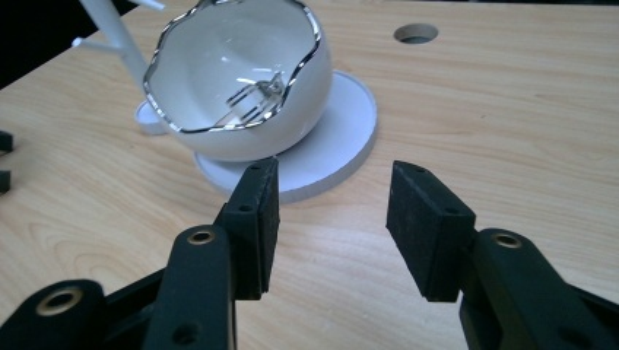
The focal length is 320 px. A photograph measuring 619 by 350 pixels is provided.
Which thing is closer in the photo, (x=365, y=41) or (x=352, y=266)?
(x=352, y=266)

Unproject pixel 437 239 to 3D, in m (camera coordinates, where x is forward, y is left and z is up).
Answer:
(0.074, -0.030, -0.015)

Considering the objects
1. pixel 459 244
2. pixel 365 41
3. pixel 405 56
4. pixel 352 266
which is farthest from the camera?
pixel 365 41

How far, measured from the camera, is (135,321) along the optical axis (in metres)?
0.061

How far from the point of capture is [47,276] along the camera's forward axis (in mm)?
241

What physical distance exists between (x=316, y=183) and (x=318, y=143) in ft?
0.131

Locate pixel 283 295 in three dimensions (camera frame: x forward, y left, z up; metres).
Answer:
(0.198, 0.016, -0.075)

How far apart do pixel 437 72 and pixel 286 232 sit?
22.1cm

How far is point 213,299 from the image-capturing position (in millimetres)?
53

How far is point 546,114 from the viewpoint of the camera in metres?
0.254

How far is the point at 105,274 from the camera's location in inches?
9.10

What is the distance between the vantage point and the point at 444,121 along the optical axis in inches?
10.57

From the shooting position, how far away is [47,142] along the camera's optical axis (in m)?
0.363

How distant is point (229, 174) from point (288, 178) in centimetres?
5.0

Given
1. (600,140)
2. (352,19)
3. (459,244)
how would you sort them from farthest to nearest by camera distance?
(352,19) > (600,140) > (459,244)

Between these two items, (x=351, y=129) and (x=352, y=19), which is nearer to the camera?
(x=351, y=129)

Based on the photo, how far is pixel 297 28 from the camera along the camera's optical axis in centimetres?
23.8

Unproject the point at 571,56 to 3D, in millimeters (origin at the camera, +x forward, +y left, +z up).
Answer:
(294, -245, 111)

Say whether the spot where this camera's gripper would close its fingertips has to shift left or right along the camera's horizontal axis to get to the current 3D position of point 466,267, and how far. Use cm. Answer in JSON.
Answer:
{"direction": "right", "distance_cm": 2.8}

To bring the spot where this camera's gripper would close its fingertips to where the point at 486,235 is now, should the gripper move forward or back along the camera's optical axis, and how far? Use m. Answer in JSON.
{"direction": "back", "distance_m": 0.042}

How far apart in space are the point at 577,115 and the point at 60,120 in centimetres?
53.9

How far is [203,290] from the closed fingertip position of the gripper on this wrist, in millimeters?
65

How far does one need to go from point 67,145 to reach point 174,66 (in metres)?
0.193

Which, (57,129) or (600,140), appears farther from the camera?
(57,129)

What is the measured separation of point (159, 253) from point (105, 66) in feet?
1.222

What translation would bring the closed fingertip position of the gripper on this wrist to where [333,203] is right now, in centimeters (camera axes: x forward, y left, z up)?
(12.3, -0.9, -1.5)

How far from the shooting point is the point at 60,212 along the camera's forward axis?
28.3 centimetres
